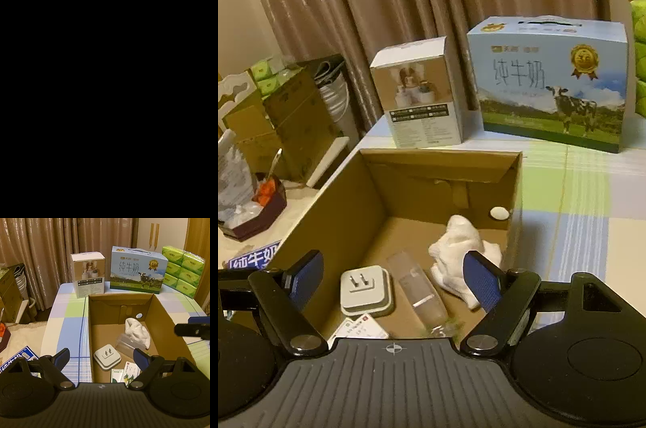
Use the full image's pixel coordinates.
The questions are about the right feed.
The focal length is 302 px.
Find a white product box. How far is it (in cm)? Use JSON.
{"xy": [418, 92], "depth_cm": 51.0}
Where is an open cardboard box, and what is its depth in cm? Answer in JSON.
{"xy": [329, 203], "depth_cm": 35.7}
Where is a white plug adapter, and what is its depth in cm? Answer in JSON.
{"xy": [364, 291], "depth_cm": 34.3}
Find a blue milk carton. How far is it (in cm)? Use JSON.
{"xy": [551, 82], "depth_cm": 42.0}
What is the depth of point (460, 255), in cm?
32.3
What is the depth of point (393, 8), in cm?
130.8
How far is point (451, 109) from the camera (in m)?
0.517
